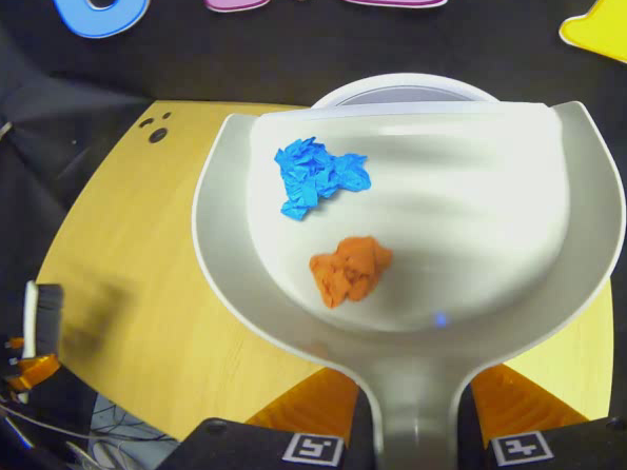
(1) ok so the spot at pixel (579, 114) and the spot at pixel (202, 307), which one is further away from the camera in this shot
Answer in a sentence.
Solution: The spot at pixel (202, 307) is the more distant one.
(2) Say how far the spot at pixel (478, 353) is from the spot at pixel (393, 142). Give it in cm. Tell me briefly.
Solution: Straight line: 13.6 cm.
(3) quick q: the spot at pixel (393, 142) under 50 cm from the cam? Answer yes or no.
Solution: yes
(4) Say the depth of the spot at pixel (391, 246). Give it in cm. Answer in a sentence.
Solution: I'd say 17.2 cm.
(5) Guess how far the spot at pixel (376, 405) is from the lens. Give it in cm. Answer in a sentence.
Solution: It's 10.4 cm away.
